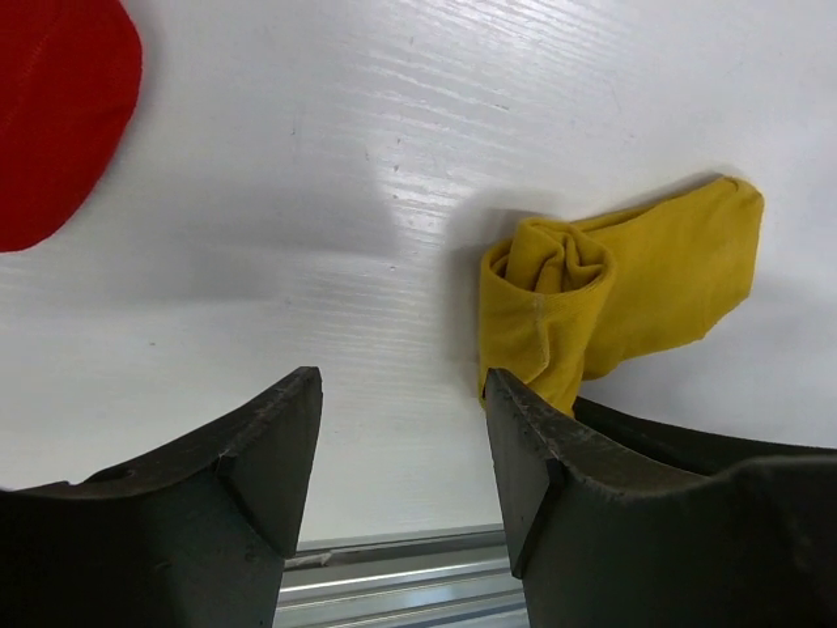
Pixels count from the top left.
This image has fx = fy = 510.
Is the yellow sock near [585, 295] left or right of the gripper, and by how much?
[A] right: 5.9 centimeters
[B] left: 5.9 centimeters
A
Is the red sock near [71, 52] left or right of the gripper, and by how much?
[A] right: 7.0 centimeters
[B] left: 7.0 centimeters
B
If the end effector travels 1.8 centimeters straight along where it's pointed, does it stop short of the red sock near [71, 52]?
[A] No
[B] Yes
B
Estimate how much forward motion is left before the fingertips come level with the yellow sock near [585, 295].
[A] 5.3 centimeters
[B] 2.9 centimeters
B
